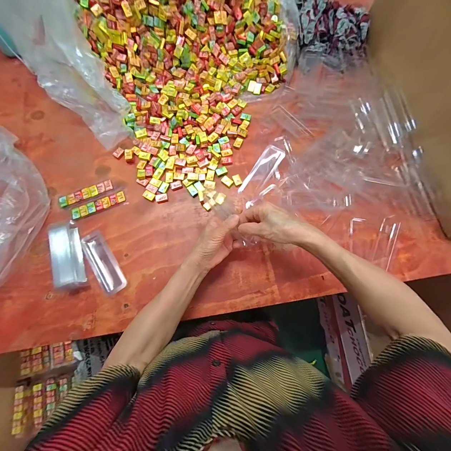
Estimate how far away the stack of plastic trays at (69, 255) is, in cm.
41.3
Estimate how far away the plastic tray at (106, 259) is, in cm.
42.2
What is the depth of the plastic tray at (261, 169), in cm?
46.4
